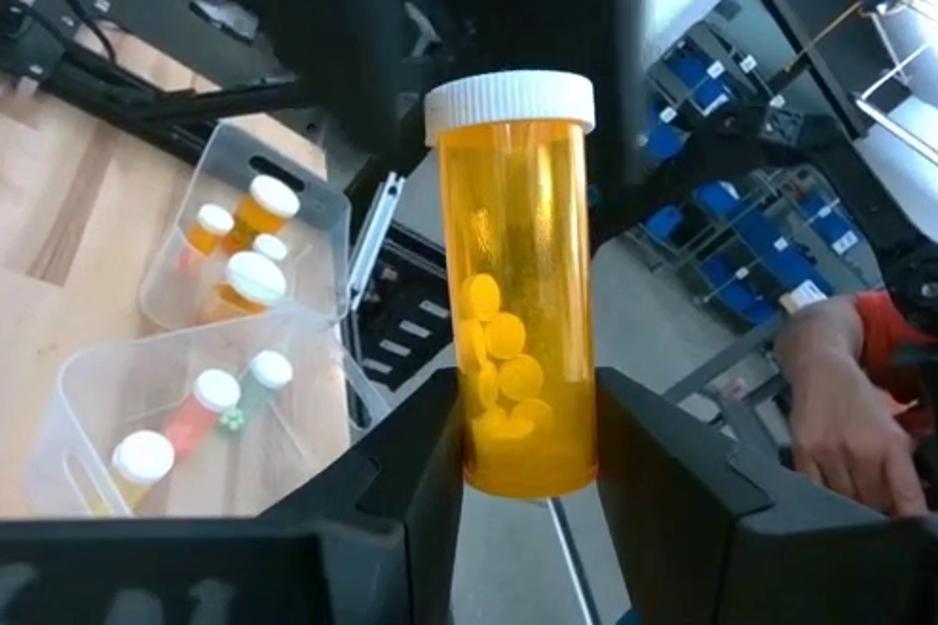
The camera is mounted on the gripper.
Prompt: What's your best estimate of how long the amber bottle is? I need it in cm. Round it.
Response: Roughly 7cm.

